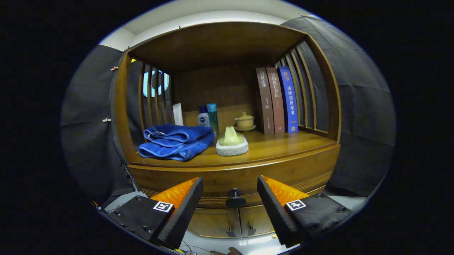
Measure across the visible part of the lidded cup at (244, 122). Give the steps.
Physical size ≈ 7.1 cm
Endpoints: (235, 122), (253, 122)
Size in the image = 253 - 235 = 18 px
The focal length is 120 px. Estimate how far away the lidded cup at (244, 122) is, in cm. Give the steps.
Depth = focal length · physical size / size in the image = 120 · 7.1 / 18 = 47.3 cm
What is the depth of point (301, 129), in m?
0.361
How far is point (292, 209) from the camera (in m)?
0.054
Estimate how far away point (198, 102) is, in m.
0.518
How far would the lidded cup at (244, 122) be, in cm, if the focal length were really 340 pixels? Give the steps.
Depth = focal length · physical size / size in the image = 340 · 7.1 / 18 = 134.1 cm
